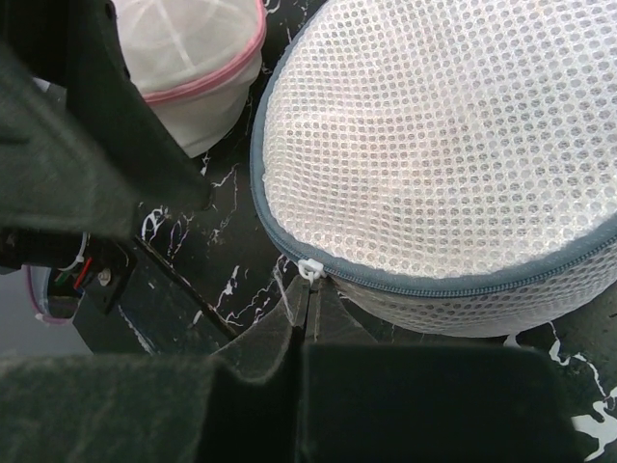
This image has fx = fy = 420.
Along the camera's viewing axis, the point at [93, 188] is 11.7 centimetres out.
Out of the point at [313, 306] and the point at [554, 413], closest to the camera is the point at [554, 413].
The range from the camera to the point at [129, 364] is 3.3 centimetres.
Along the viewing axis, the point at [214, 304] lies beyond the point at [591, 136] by 24.7 centimetres.
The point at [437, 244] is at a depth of 12.6 centimetres.
